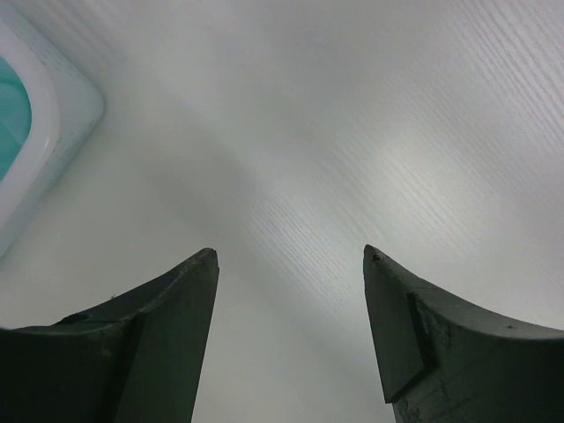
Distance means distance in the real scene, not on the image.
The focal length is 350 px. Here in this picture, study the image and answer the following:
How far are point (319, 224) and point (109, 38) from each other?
21.3 centimetres

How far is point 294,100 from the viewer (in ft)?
0.815

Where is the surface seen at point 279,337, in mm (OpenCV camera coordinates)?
(-6, 114, 314)

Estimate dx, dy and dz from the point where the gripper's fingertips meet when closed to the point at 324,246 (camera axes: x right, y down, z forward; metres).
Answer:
(0.030, 0.009, 0.130)

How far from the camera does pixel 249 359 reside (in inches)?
12.92

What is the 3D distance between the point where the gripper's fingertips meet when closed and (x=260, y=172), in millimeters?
131

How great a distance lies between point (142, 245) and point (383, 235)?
0.209 m

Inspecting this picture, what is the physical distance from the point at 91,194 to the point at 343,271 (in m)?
0.228

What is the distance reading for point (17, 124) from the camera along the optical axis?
9.69 inches

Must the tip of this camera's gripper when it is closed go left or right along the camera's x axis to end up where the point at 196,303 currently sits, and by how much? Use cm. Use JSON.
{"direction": "left", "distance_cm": 3.2}

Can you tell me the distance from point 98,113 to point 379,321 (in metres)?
0.252

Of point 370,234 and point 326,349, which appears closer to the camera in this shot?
point 370,234

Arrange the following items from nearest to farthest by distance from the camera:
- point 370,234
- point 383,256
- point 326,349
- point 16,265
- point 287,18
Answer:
1. point 383,256
2. point 287,18
3. point 370,234
4. point 326,349
5. point 16,265

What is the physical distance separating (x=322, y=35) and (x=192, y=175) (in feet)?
0.468

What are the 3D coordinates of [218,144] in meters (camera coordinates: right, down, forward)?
(-0.053, -0.052, 0.268)

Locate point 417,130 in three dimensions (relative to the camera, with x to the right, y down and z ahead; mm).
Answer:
(92, -57, 241)

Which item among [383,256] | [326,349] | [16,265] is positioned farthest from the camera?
[16,265]

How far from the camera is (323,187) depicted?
0.868 feet

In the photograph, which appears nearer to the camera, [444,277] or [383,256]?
[383,256]

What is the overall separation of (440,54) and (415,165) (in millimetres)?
74

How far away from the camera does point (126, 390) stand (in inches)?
2.71

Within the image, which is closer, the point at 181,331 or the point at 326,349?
the point at 181,331

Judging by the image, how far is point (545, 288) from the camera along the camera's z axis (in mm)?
261

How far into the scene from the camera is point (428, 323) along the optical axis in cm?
7.7

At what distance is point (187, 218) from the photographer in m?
0.291

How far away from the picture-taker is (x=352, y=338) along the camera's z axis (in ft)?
0.991

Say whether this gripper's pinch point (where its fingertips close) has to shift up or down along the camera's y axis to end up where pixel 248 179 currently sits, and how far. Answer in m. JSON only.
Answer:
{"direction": "up", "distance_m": 0.045}
